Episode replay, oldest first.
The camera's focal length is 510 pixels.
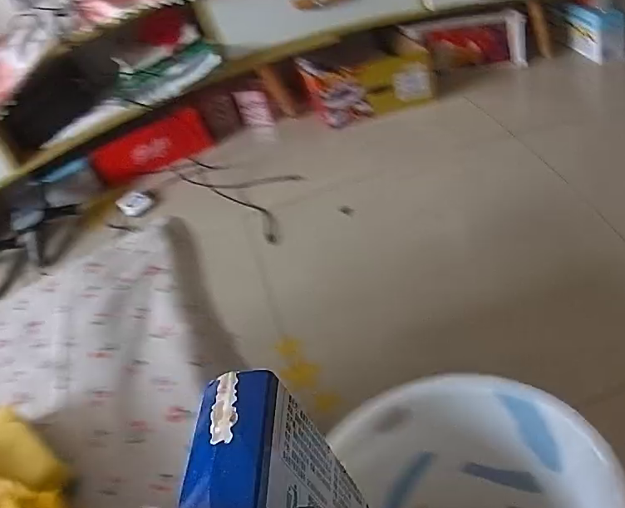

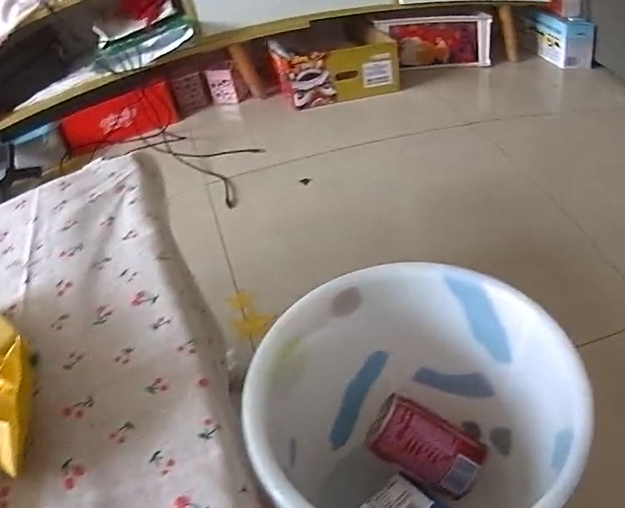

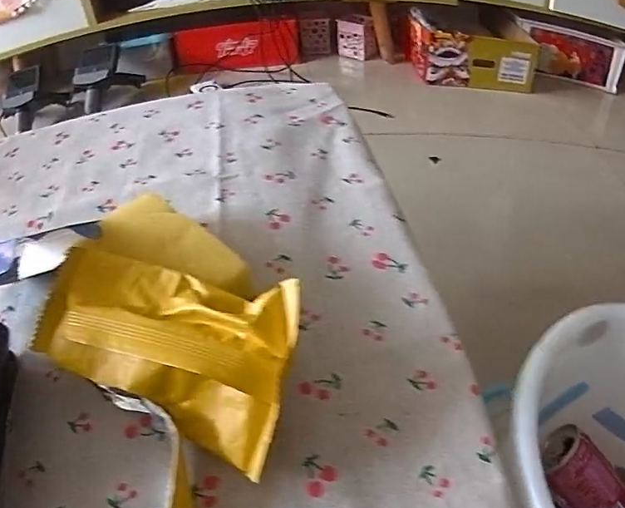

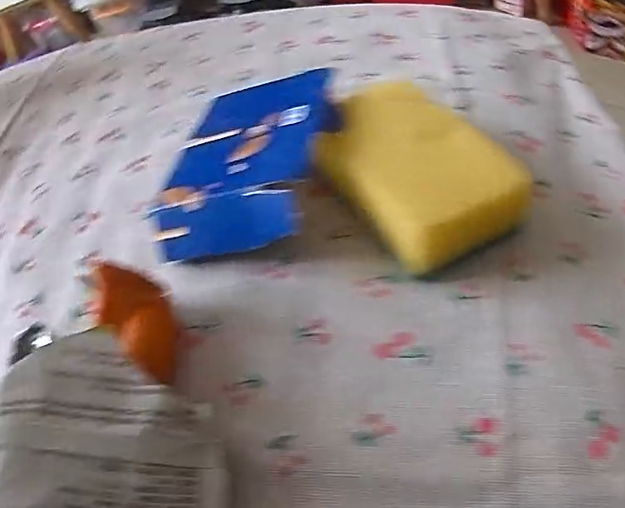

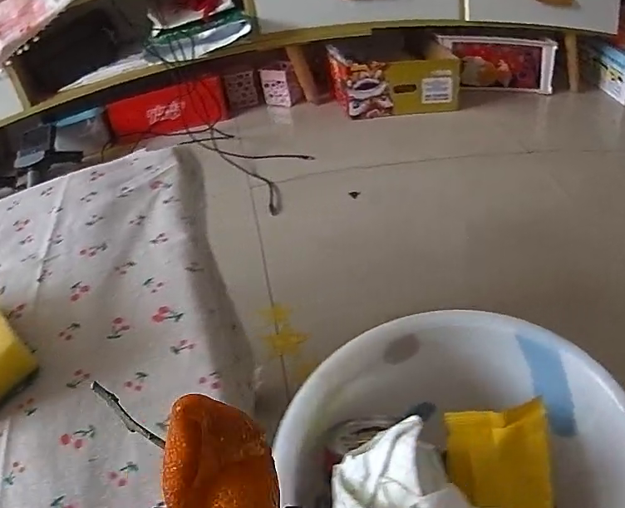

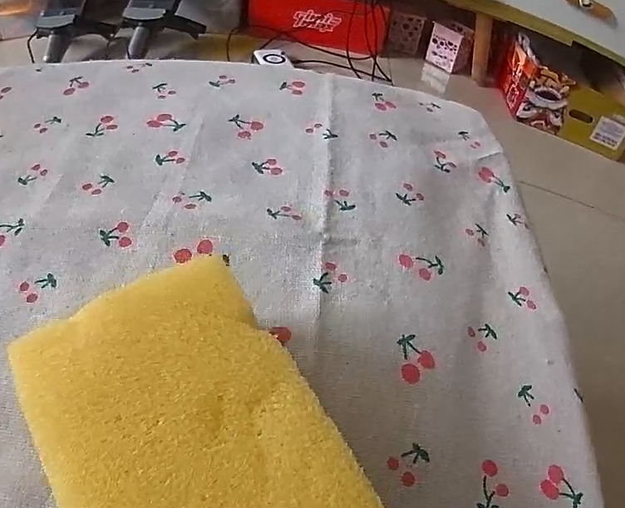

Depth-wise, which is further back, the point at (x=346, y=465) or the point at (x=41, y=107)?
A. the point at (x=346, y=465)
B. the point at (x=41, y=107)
B.
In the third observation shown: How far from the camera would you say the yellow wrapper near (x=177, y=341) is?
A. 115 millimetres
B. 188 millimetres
B.
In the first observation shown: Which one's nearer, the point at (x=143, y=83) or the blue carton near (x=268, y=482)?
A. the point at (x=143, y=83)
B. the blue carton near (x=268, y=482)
B.
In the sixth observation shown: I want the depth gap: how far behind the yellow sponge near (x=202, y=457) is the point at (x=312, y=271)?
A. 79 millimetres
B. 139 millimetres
A.
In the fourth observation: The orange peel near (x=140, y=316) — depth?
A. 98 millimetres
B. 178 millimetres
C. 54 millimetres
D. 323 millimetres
B.
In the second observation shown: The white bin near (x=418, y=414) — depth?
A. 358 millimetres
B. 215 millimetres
A.
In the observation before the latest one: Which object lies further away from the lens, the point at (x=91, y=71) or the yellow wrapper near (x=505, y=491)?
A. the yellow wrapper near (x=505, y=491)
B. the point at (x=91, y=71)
B.
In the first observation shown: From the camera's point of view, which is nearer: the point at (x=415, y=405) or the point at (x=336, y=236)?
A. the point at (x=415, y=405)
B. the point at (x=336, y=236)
A.
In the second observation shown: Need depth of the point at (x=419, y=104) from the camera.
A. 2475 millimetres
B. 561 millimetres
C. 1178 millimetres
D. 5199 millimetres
C.
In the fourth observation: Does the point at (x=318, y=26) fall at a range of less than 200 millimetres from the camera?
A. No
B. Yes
A.
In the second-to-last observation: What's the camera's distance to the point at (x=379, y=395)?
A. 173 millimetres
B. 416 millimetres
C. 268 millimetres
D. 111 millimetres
C.
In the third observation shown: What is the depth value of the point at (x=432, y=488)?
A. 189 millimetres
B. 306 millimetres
A.
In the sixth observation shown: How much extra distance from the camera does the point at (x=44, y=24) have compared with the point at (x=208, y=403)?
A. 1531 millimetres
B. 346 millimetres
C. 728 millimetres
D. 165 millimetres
C.
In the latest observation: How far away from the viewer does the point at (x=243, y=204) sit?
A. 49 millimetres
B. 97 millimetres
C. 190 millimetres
C.
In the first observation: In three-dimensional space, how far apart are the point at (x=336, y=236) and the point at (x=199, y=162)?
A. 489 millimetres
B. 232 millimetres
A.
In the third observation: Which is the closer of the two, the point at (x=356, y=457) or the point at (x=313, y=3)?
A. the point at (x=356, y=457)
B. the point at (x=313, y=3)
A.
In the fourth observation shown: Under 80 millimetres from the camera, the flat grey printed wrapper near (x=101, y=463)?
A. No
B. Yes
A.
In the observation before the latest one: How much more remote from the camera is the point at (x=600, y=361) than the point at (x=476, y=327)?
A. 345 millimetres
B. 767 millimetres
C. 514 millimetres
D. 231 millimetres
A.
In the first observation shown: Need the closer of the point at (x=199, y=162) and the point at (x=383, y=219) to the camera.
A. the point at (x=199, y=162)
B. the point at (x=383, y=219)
B.
